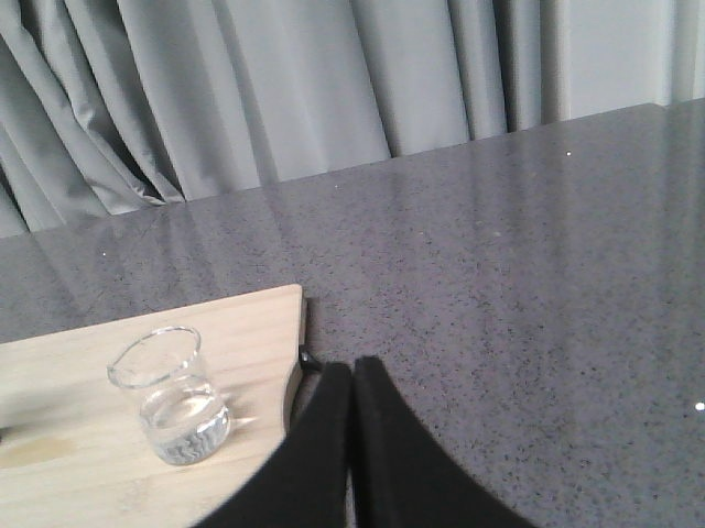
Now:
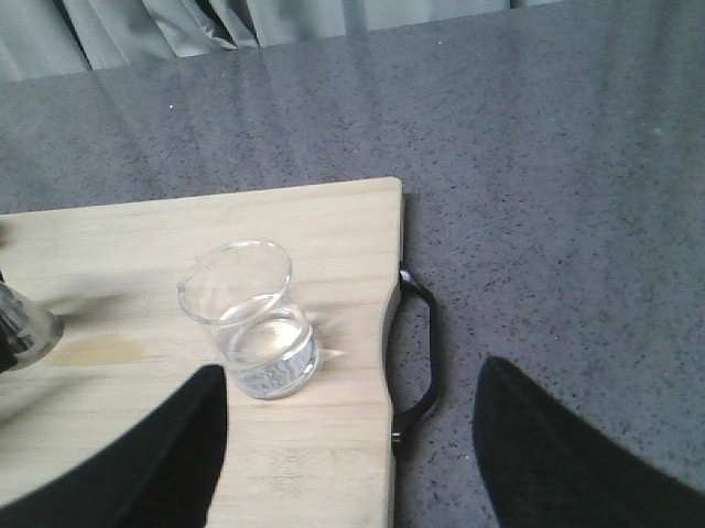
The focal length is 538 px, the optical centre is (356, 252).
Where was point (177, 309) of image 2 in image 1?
[107, 408]
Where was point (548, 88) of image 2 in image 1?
[418, 211]
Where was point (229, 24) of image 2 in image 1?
[158, 185]
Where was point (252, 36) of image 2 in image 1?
[179, 193]
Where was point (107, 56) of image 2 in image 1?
[45, 219]
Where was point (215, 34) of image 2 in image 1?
[145, 193]
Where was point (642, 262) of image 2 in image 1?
[486, 325]
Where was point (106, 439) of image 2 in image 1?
[42, 518]
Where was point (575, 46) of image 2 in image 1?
[439, 181]
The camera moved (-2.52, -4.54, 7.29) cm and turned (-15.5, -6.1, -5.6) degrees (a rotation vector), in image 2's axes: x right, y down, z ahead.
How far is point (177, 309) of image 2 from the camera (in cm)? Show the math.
In image 1: (107, 408)
Lens distortion: small
Corrected for the turn = (107, 408) rotated by (15.5, 6.1, 5.6) degrees = (175, 235)
Disparity in y = 235 − 309 = -74 px
Pixels from centre = 235 − 252 = -17 px
Depth = (focal length × move down − pixels from centre × move ahead) ÷ disparity = (538 × (-4.54) − (-17) × 7.29) ÷ (-74) = (-2442.52 − (-123.93)) ÷ (-74) = -2318.59 ÷ (-74) = 31.3 cm
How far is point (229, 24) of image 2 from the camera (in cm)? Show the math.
In image 1: (158, 185)
Lens distortion: small
Corrected for the turn = (158, 185) rotated by (15.5, 6.1, 5.6) degrees = (223, 15)
Disparity in y = 15 − 24 = -9 px, too small to triangulate
Depth ≈ 63.8 cm
